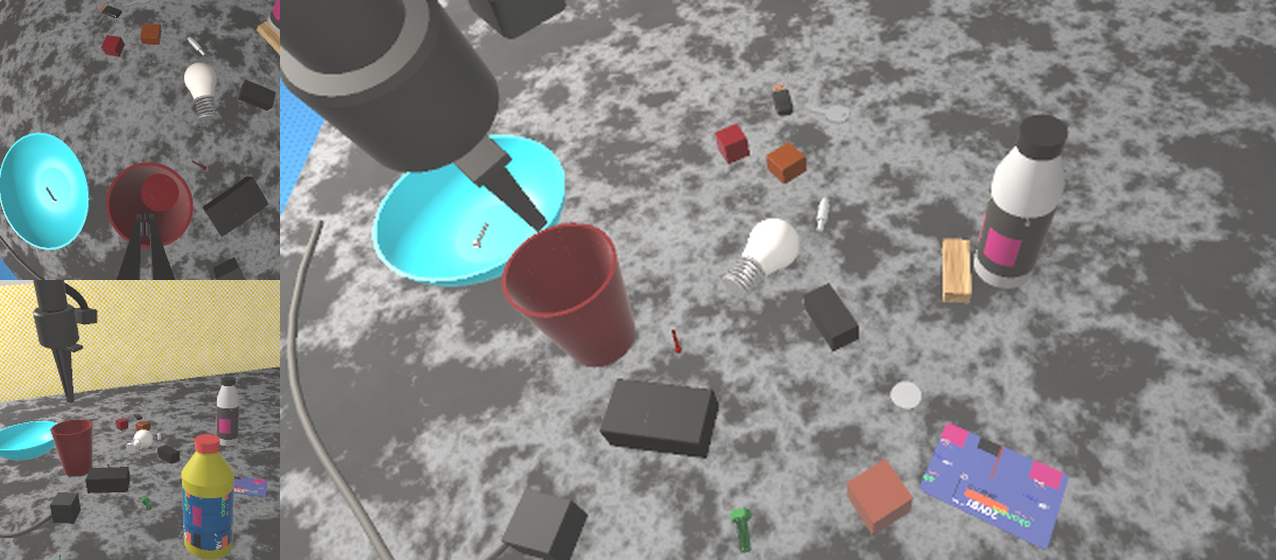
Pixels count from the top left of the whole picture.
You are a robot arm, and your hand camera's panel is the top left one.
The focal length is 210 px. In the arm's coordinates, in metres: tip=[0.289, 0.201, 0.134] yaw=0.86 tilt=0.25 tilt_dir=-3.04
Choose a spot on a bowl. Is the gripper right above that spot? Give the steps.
Bowl: at (31, 194)
Spot straight below the gripper: (164, 191)
Offset right in the image ≈ -0.220 m
Offset up in the image ≈ -0.013 m
Image right, in the arm's axes = (cos(yaw), sin(yaw)) = (cos(0.86), sin(0.86)) = (0.652, 0.758)
Image up, in the arm's axes = (-sin(yaw), cos(yaw)) = (-0.758, 0.652)
Move = offset right * image right + offset up * image up = -0.220 * (0.652, 0.758) + (-0.013) * (-0.758, 0.652) = (-0.134, -0.175) m
New position = tip + move = (0.289, 0.201) + (-0.134, -0.175) = (0.155, 0.026) m
Distance to move = sqrt((-0.134)^2 + (-0.175)^2) = 0.220 m
Lined up (within 0.02 m)? 0.220 >= 0.02, so no
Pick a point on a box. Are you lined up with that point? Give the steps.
Box: at (235, 206)
Spot straight below the gripper: (164, 191)
Offset right in the image ≈ 0.091 m
Offset up in the image ≈ -0.015 m
Image right, in the arm's axes = (cos(yaw), sin(yaw)) = (cos(0.86), sin(0.86)) = (0.652, 0.758)
Image up, in the arm's axes = (-sin(yaw), cos(yaw)) = (-0.758, 0.652)
Move = offset right * image right + offset up * image up = 0.091 * (0.652, 0.758) + (-0.015) * (-0.758, 0.652) = (0.071, 0.059) m
New position = tip + move = (0.289, 0.201) + (0.071, 0.059) = (0.360, 0.260) m
Distance to move = sqrt(0.071^2 + 0.059^2) = 0.092 m
Lined up (within 0.02 m)? 0.092 >= 0.02, so no
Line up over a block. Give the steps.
Block: at (257, 95)
Spot straight below the gripper: (164, 191)
Offset right in the image ≈ 0.127 m
Offset up in the image ≈ 0.125 m
Image right, in the arm's axes = (cos(yaw), sin(yaw)) = (cos(0.86), sin(0.86)) = (0.652, 0.758)
Image up, in the arm's axes = (-sin(yaw), cos(yaw)) = (-0.758, 0.652)
Move = offset right * image right + offset up * image up = 0.127 * (0.652, 0.758) + 0.125 * (-0.758, 0.652) = (-0.012, 0.178) m
New position = tip + move = (0.289, 0.201) + (-0.012, 0.178) = (0.277, 0.379) m
Distance to move = sqrt((-0.012)^2 + 0.178^2) = 0.178 m
Lined up before the move (within 0.02 m)? 0.178 >= 0.02, so no
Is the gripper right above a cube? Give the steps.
Cube: at (229, 277)
Spot straight below the gripper: (164, 191)
Offset right in the image ≈ 0.090 m
Offset up in the image ≈ -0.112 m
Image right, in the arm's axes = (cos(yaw), sin(yaw)) = (cos(0.86), sin(0.86)) = (0.652, 0.758)
Image up, in the arm's axes = (-sin(yaw), cos(yaw)) = (-0.758, 0.652)
Move = offset right * image right + offset up * image up = 0.090 * (0.652, 0.758) + (-0.112) * (-0.758, 0.652) = (0.144, -0.005) m
New position = tip + move = (0.289, 0.201) + (0.144, -0.005) = (0.433, 0.196) m
Distance to move = sqrt(0.144^2 + (-0.005)^2) = 0.144 m
Lined up (within 0.02 m)? 0.144 >= 0.02, so no
